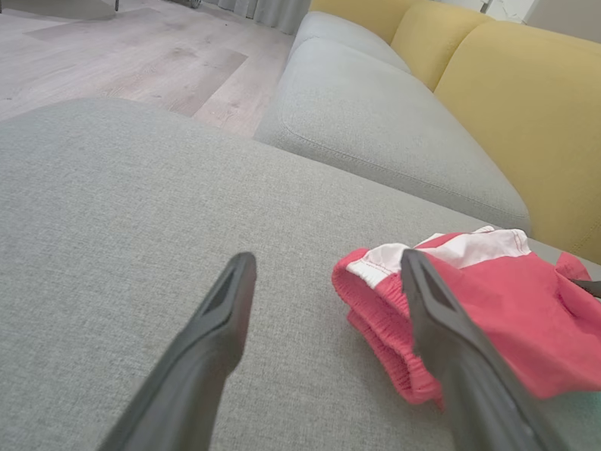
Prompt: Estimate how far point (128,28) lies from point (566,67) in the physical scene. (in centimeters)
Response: I'd say 199.6 cm.

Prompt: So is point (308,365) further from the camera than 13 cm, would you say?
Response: yes

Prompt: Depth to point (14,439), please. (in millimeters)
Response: Somewhere near 153 mm.

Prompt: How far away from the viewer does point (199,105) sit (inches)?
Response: I'd estimate 56.6 in.

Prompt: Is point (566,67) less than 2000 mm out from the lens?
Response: yes

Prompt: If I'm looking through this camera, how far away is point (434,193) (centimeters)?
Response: It's 65.1 cm away.

